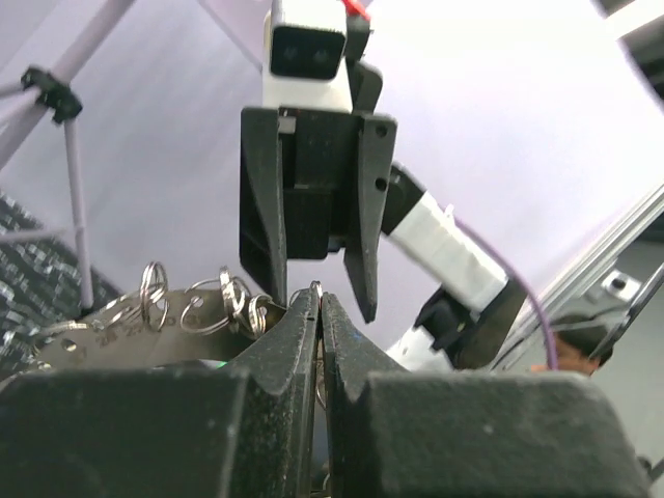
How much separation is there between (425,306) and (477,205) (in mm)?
331

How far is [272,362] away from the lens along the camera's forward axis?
0.271 ft

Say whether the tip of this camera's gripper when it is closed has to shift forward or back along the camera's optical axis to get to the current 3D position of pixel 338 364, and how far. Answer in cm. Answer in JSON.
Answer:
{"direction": "back", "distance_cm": 6.8}

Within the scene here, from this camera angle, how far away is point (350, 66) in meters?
0.307

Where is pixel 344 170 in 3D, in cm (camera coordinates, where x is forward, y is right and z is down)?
(26.5, 1.3, -5.3)

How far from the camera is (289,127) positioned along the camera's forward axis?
25.4 centimetres

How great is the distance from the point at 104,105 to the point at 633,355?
3469 mm

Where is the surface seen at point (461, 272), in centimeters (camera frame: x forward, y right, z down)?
(44.0, 14.8, 2.2)

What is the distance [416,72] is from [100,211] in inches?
24.99

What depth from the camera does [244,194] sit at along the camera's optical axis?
0.827 ft

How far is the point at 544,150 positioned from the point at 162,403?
861mm

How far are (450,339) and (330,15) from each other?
14.99 inches

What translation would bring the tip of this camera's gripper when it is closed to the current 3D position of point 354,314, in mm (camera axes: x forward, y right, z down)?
(645, 60, 104)

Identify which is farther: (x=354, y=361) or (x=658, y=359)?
(x=658, y=359)

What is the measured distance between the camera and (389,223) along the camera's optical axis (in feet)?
1.240

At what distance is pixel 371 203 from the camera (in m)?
0.239

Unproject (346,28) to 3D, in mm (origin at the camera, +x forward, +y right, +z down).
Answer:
(224, 12, -124)

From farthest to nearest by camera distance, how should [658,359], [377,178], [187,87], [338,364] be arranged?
[658,359] > [187,87] > [377,178] > [338,364]

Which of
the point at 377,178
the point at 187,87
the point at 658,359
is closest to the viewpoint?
the point at 377,178

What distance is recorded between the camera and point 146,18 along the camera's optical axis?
69.7 centimetres

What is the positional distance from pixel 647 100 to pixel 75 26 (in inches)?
41.02

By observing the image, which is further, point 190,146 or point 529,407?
point 190,146

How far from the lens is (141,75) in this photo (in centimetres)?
71.1

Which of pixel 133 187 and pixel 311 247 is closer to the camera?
pixel 311 247

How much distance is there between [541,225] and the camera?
777 mm

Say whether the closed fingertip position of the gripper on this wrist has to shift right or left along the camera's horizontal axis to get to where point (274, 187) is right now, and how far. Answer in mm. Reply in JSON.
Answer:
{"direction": "left", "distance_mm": 26}

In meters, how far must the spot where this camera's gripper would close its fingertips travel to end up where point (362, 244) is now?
0.084
